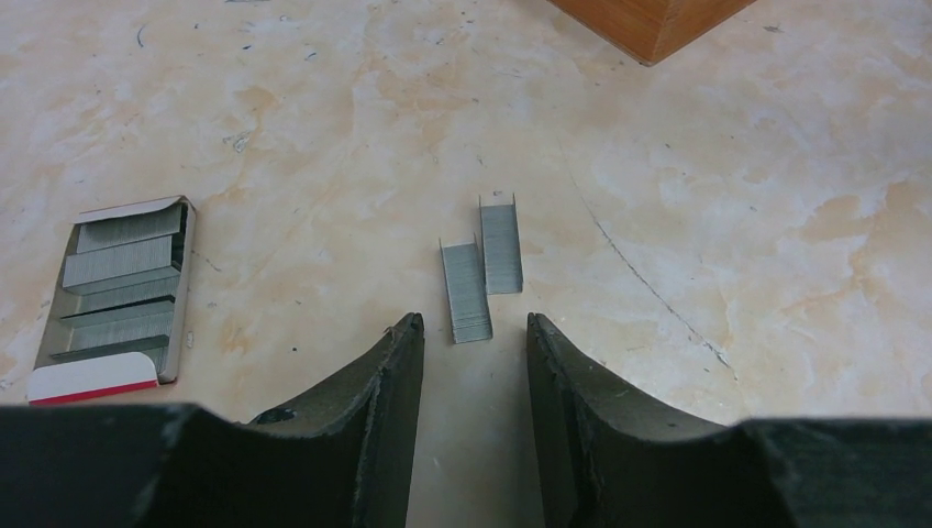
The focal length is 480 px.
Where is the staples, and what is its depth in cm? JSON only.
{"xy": [466, 290], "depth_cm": 16.1}
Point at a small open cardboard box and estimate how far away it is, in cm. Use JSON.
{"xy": [114, 281], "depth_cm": 16.0}
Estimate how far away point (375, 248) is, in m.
0.171
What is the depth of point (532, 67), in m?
0.213
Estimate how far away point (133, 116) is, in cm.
20.9
